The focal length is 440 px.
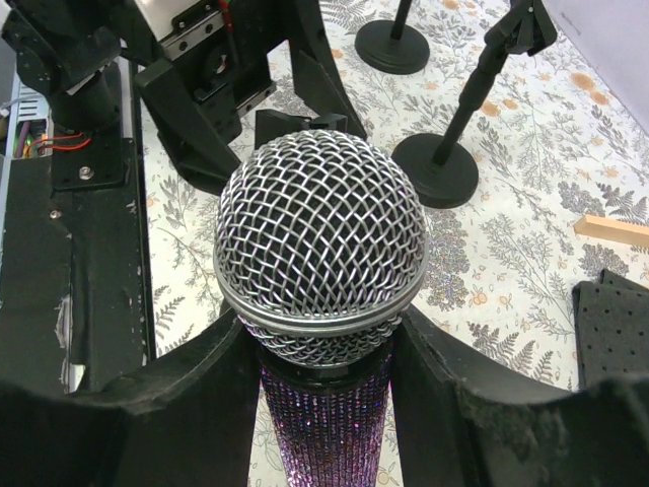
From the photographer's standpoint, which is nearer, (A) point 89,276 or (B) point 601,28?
(A) point 89,276

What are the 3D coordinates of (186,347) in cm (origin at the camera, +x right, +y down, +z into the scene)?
(-3.0, 2.3, 9.6)

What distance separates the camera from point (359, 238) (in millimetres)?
90

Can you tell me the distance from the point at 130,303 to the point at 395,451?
269 millimetres

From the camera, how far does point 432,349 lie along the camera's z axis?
9.3 cm

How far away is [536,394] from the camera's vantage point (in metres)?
0.06

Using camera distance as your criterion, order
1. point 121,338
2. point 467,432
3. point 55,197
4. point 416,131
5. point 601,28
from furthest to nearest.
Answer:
point 601,28 → point 416,131 → point 55,197 → point 121,338 → point 467,432

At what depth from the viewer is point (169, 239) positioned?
442mm

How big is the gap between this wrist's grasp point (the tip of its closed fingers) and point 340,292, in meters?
0.06

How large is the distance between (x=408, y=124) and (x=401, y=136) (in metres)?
0.03

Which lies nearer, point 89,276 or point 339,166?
point 339,166

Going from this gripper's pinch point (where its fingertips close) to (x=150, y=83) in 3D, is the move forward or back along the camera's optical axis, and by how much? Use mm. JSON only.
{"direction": "forward", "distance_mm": 85}

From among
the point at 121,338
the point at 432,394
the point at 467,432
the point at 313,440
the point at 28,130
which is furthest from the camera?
the point at 28,130

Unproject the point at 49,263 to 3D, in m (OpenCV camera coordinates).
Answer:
(-0.257, 0.019, 0.408)

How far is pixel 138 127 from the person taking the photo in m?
0.52

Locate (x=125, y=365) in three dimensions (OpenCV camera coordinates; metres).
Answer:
(-0.170, 0.104, 0.371)

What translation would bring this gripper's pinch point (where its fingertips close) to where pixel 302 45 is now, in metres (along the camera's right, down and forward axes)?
(-0.015, -0.154, 0.149)

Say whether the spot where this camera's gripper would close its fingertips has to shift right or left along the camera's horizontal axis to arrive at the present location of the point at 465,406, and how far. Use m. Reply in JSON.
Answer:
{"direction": "right", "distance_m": 0.020}

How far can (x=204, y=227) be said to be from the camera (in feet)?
1.50

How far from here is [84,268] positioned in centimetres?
41.1

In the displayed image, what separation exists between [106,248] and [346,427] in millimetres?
370

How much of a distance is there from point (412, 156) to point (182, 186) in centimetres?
27.0

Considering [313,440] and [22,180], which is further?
[22,180]

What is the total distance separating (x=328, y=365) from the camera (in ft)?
0.34

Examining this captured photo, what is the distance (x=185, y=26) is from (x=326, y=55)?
0.310ft

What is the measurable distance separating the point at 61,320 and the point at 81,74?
0.22m

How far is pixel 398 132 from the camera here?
57.1 cm
